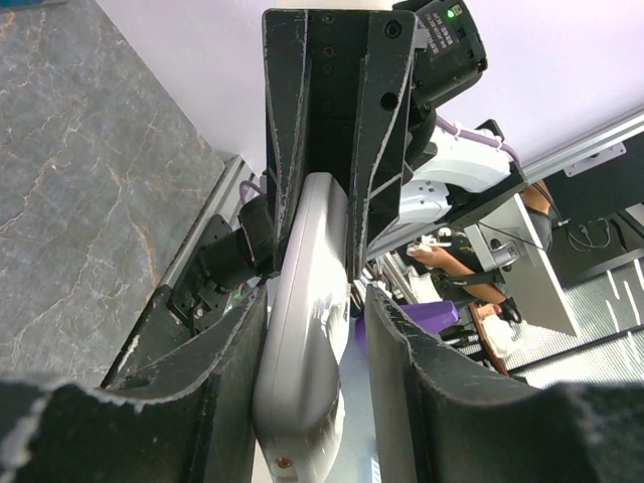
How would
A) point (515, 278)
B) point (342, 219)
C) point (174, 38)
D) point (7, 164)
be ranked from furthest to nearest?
point (515, 278) → point (174, 38) → point (7, 164) → point (342, 219)

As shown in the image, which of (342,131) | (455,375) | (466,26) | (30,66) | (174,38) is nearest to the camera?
(455,375)

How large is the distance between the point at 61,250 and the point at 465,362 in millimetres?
390

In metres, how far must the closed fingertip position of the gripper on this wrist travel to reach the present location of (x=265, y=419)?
0.05

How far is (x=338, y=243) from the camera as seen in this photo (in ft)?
0.54

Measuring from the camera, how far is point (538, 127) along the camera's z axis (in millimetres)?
745

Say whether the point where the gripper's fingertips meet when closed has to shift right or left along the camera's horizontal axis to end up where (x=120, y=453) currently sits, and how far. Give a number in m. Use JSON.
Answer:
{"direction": "left", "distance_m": 0.020}

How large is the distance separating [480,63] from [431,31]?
4.0 cm

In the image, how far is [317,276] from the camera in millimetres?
140

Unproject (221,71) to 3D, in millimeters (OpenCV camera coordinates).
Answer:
(-163, -276, 702)

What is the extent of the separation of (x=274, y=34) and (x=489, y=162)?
0.35m

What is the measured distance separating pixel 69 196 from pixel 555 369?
4.42 metres

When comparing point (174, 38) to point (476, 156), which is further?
point (174, 38)

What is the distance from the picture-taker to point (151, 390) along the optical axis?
0.07m

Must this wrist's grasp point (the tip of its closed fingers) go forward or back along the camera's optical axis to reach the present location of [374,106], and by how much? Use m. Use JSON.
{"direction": "forward", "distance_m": 0.041}

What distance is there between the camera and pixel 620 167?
0.88 m

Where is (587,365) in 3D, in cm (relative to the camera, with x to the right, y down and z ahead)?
(239.8, 112.5, 388.4)

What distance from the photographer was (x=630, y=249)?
14.723ft

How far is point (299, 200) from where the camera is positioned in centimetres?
18.2

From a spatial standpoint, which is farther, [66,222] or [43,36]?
[43,36]

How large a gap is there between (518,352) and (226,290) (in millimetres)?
3826

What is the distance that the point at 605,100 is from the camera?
71.6cm

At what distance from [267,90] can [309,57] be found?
0.03 meters

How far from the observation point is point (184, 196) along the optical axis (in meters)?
0.58

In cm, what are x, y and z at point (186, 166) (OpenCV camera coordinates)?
(-19.5, -10.8, 62.3)

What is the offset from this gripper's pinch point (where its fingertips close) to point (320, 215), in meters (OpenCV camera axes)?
(0.001, -0.030, 0.018)
